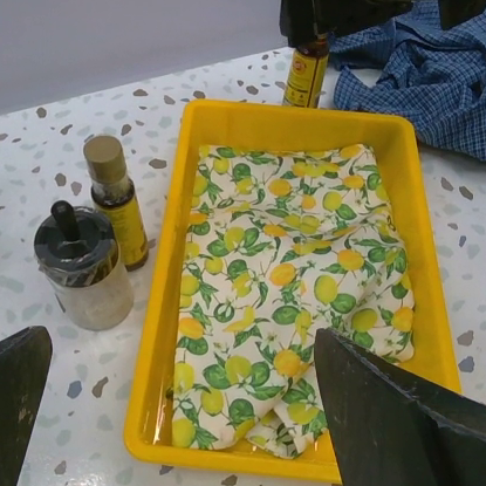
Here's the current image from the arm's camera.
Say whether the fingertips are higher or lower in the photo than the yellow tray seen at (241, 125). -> lower
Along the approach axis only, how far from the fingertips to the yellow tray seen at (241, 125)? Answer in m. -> around 0.37 m
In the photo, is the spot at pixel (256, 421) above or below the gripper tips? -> below
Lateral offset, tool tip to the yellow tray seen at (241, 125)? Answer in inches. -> right by 2 in
